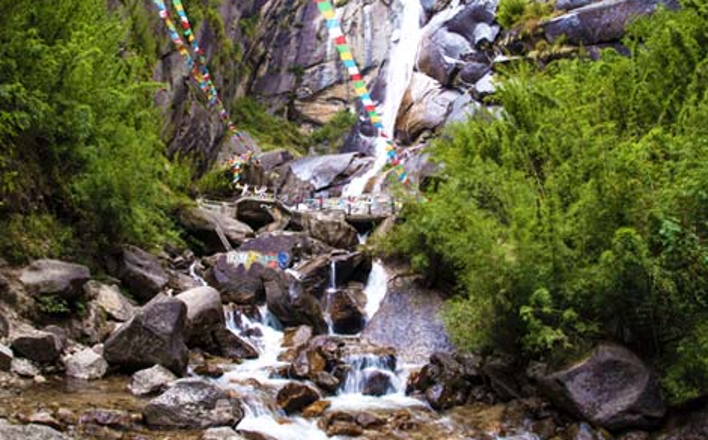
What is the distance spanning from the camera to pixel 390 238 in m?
12.7

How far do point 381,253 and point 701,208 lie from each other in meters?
8.02

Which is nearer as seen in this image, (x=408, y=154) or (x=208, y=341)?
(x=208, y=341)

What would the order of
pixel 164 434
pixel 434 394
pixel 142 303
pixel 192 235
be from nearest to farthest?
1. pixel 164 434
2. pixel 434 394
3. pixel 142 303
4. pixel 192 235

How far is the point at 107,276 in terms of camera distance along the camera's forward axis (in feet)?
32.4

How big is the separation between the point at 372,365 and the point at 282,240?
6186mm

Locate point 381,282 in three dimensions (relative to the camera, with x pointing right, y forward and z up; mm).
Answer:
(601, 13129, -1338)

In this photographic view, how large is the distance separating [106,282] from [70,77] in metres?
3.17

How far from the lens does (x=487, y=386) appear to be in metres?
7.84

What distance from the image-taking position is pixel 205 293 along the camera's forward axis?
9231mm

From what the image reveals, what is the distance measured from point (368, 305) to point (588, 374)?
633cm

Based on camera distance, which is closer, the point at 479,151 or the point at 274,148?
the point at 479,151

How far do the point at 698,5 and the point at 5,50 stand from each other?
9.42 metres

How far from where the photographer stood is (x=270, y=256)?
12882 mm

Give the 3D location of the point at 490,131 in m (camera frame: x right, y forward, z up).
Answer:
(2.36, 10.47, 1.53)

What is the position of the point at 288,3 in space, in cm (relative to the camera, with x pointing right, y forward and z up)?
(-398, 3667, 1315)

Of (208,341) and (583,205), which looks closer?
(583,205)

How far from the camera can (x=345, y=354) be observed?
9.09 m

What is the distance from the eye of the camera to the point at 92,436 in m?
5.16

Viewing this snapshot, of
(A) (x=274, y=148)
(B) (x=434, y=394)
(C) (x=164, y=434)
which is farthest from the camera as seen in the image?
(A) (x=274, y=148)

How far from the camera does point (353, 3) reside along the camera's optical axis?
127 ft

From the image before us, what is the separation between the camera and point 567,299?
21.6ft

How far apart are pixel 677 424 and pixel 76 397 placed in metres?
6.03
